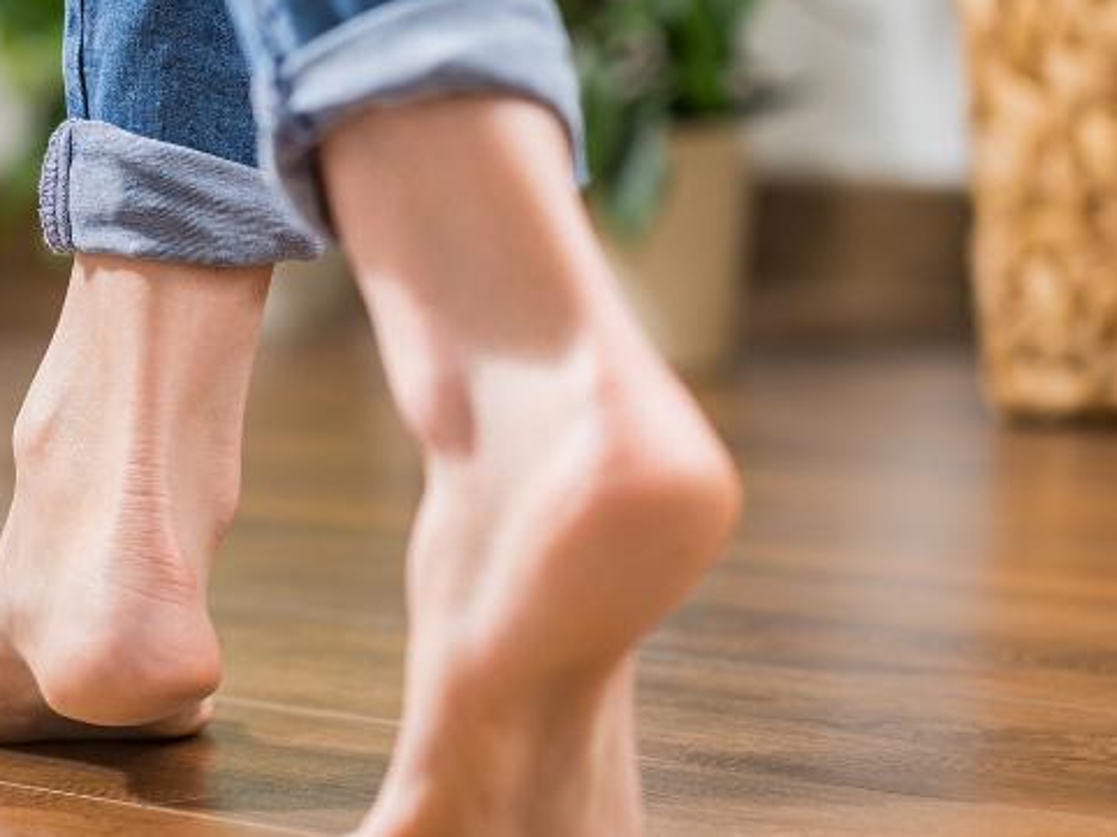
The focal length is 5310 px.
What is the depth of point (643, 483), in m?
1.945
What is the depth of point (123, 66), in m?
2.374
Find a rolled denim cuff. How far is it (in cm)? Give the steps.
Pixel: (418, 68)
Edges: (267, 124), (564, 22)
Size in pixels = sqrt((564 - 267)^2 + (124 - 22)^2) = 314 px
True size ≈ 11.5 cm
Depth = focal length * true size / size in pixels = 5310 * 11.5 / 314 = 194.5 cm
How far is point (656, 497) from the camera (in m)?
1.948
